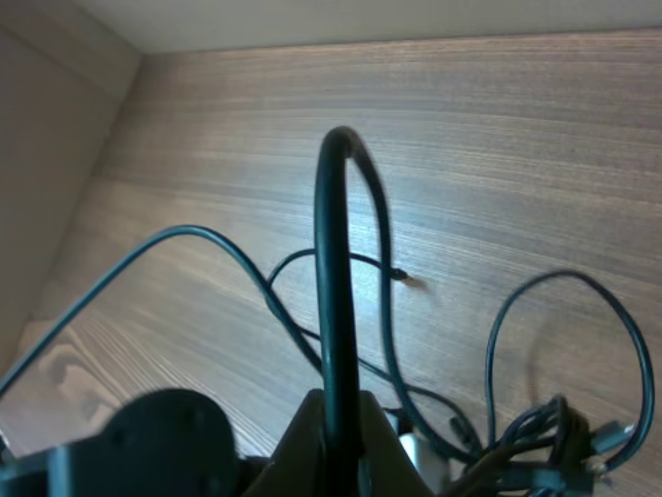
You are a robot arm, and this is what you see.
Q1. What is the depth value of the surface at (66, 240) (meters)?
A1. Around 0.903 meters

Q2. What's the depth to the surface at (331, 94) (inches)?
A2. Around 24.0 inches

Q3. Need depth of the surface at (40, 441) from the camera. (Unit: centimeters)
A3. Around 75.4 centimeters

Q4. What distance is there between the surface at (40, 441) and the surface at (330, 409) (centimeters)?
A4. Around 88.2 centimeters

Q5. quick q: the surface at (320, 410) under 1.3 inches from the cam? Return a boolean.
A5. False

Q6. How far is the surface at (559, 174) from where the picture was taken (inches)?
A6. Around 16.2 inches

